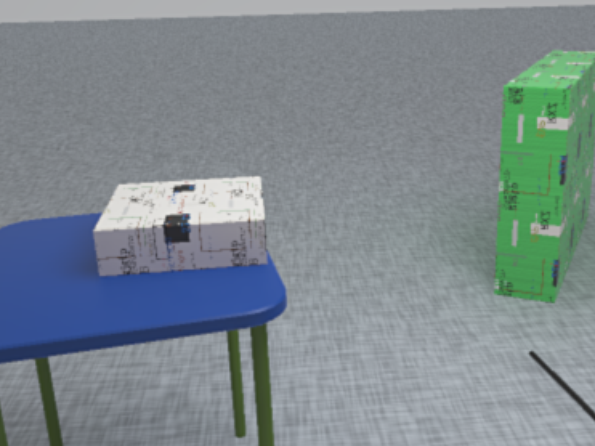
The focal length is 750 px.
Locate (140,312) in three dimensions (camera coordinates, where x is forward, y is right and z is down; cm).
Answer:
(34.1, -7.0, 4.0)

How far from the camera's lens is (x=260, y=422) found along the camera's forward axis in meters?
0.370

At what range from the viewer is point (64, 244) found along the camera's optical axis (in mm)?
428

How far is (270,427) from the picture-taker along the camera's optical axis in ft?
1.219

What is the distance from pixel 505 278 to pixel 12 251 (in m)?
0.467

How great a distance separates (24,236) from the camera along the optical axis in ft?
1.458

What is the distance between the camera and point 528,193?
681mm

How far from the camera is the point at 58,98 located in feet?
6.415

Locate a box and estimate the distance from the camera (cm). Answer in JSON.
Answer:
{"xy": [546, 172], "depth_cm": 66.8}

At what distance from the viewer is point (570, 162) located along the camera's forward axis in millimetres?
691

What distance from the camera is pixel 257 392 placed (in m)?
0.365

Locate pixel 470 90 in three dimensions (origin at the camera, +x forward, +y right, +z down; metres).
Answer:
(1.858, 0.436, -0.334)
